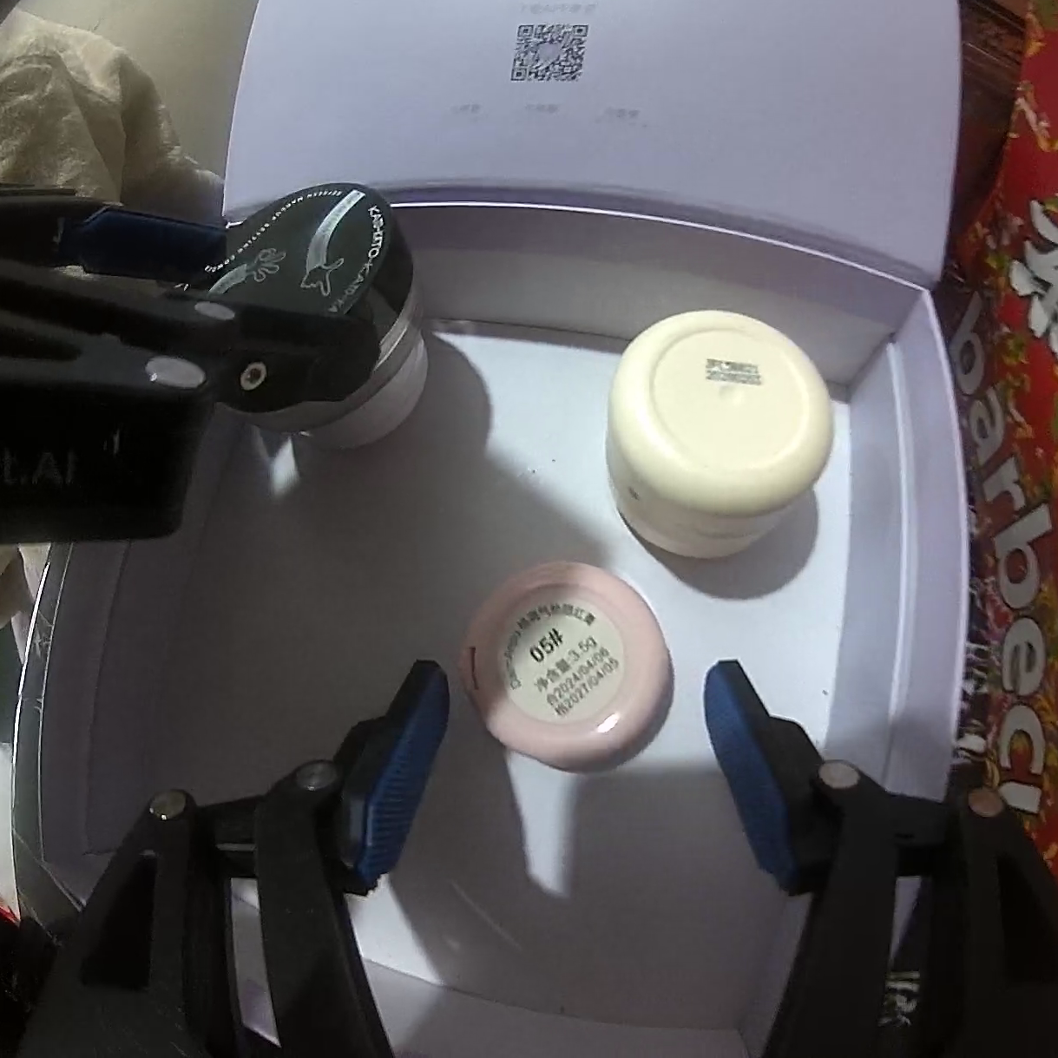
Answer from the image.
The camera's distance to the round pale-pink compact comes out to 12.0 centimetres.
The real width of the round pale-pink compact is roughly 4.9 centimetres.
